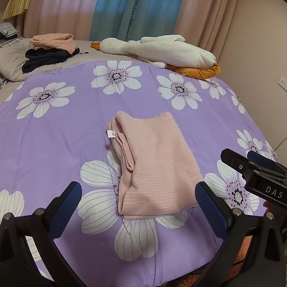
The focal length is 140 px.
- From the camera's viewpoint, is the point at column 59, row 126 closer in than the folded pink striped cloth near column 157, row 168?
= No.
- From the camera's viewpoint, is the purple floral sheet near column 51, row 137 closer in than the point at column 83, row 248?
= No.
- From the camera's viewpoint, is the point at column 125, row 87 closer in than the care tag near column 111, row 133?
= No.
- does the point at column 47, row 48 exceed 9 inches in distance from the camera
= Yes.
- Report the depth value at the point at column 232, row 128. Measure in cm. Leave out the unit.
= 53.7
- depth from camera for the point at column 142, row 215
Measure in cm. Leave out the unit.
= 21.5
